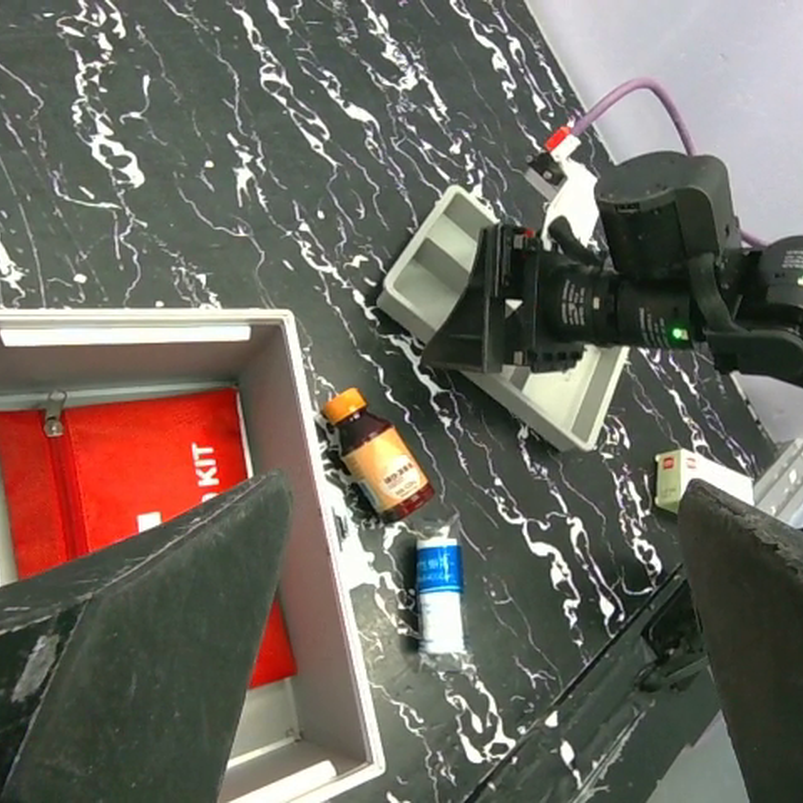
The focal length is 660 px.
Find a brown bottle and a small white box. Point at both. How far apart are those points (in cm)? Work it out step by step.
Brown bottle: pixel (375, 452), depth: about 46.3 cm
Small white box: pixel (680, 467), depth: about 65.6 cm
Offset in the image plane: about 27.3 cm
Depth offset = 65.6 - 46.3 = 19.3 cm
Total distance = sqrt(offset in the image plane^2 + depth offset^2) = sqrt(27.3^2 + 19.3^2) = 33.4 cm
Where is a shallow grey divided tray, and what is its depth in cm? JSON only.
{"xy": [561, 405], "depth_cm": 62.4}
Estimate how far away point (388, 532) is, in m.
0.495
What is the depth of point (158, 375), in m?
0.397
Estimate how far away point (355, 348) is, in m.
0.524
